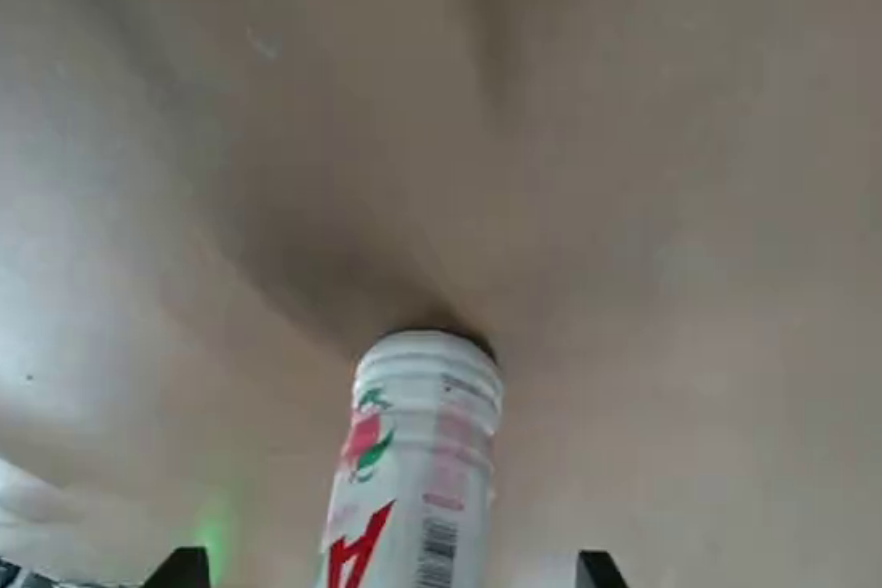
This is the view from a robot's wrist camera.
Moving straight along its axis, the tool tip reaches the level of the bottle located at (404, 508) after 6 cm.
